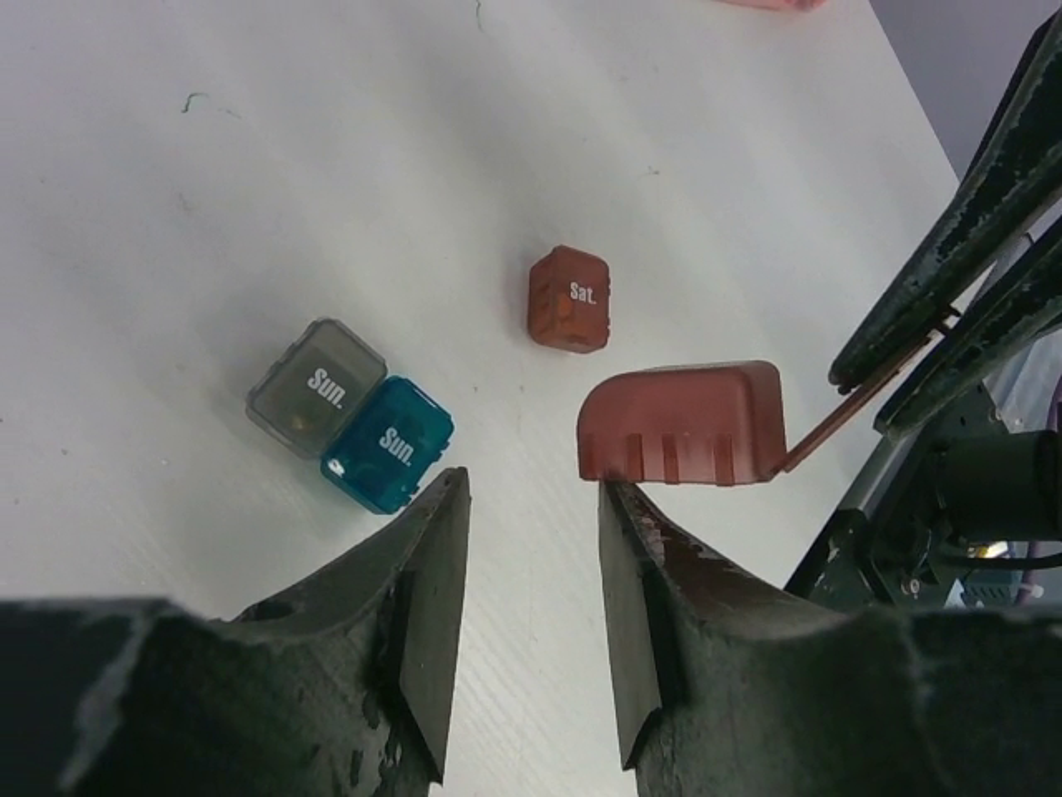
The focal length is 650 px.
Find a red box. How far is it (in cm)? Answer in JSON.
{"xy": [569, 278], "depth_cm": 25.5}
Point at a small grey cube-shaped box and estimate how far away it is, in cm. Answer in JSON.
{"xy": [316, 389], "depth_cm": 19.6}
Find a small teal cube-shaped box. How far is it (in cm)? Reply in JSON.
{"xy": [400, 432], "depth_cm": 20.6}
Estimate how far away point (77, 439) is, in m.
0.180
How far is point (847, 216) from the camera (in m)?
0.417
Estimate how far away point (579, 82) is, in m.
0.311
